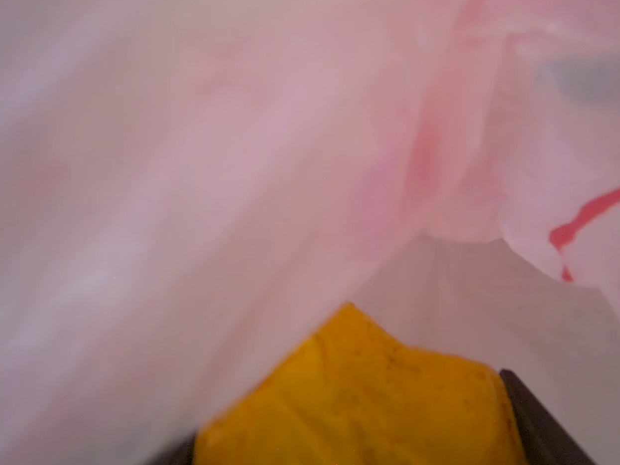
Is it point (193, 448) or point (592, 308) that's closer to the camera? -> point (193, 448)
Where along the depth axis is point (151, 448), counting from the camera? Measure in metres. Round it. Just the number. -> 0.14
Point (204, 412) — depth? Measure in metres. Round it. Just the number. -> 0.09
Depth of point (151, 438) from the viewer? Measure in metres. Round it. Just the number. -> 0.14
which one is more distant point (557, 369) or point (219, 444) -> point (557, 369)
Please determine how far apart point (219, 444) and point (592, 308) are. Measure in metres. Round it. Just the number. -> 0.15
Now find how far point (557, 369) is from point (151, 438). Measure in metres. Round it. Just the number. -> 0.16
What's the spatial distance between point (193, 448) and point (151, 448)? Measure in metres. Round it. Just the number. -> 0.07
